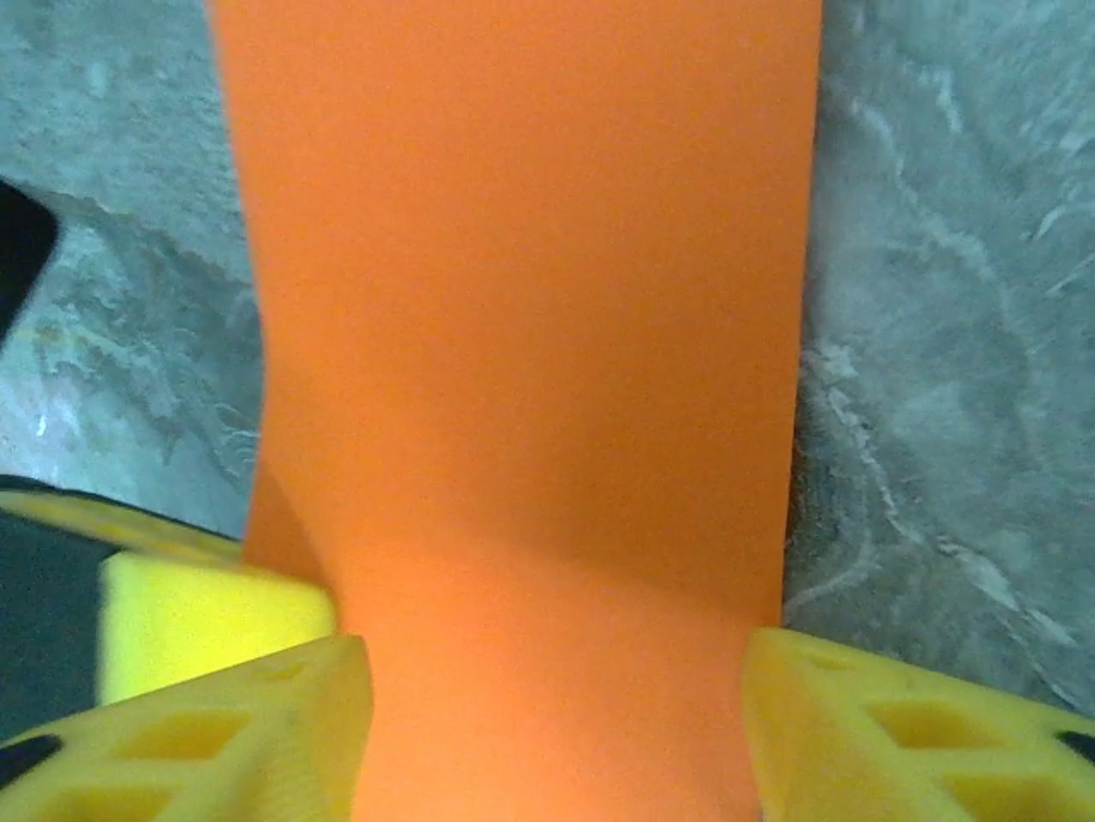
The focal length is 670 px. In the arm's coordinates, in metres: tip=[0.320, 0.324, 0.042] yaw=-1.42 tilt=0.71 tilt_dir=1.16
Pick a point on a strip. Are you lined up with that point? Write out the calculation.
Strip: pixel (515, 343)
Spot straight below the gripper: (628, 618)
Gap right in the image: about -0.019 m
Gap up in the image: about 0.045 m
Image right, in the arm's axes = (cos(yaw), sin(yaw)) = (cos(-1.42), sin(-1.42)) = (0.150, -0.989)
Image up, in the arm's axes = (-sin(yaw), cos(yaw)) = (0.989, 0.150)
Move = gap right * image right + gap up * image up = -0.019 * (0.150, -0.989) + 0.045 * (0.989, 0.150) = (0.042, 0.026) m
Target = tip + move = (0.320, 0.324) + (0.042, 0.026) = (0.362, 0.350) m
Distance to move = sqrt(0.042^2 + 0.026^2) = 0.049 m
Lined up (within 0.02 m)? 0.049 >= 0.02, so no
